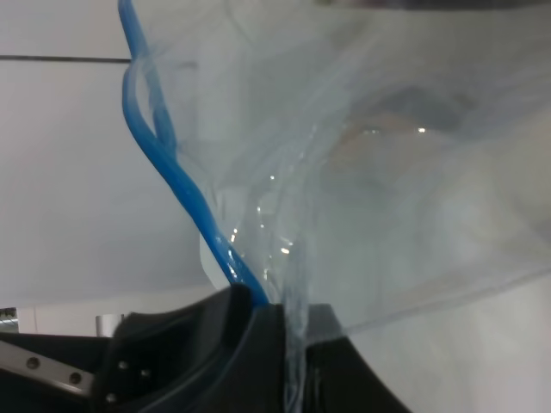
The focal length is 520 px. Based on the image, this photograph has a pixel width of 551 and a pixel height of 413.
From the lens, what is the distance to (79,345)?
0.330 feet

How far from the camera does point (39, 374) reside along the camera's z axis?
0.089 m

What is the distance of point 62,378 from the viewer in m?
0.093

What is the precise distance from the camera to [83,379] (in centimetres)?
10.2

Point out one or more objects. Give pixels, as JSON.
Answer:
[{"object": "strip", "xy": [172, 185]}]

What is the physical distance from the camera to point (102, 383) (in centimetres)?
11.3
